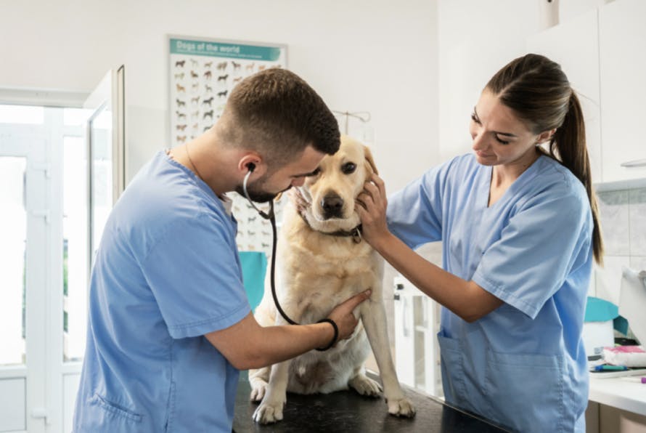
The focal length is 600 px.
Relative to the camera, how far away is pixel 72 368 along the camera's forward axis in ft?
13.1

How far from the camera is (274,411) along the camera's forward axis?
130 cm

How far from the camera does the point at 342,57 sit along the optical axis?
145 inches

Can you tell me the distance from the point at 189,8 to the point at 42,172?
1544mm

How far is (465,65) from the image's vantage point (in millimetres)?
3609

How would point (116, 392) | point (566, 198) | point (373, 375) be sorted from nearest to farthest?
point (116, 392)
point (566, 198)
point (373, 375)

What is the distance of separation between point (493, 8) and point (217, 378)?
296cm

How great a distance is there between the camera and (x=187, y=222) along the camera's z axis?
937 millimetres

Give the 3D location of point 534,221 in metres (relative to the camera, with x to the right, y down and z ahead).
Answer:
(0.43, 0.01, 1.22)

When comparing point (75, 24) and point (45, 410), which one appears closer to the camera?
point (75, 24)

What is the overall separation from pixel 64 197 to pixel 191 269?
3.47m

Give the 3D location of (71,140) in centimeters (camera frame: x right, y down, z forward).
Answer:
(-170, -51, 408)

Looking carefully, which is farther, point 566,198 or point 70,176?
point 70,176

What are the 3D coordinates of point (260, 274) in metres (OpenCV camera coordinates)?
(-0.30, 0.28, 2.90)

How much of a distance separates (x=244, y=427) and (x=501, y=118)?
82 cm

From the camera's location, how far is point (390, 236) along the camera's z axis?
1377 millimetres

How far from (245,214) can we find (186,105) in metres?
0.68

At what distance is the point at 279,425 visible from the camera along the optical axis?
1259mm

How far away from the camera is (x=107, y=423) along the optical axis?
994 millimetres

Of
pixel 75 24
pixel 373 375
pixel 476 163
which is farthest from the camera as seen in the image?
pixel 75 24

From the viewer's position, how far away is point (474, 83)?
3521 mm

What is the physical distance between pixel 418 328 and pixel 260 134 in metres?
2.19
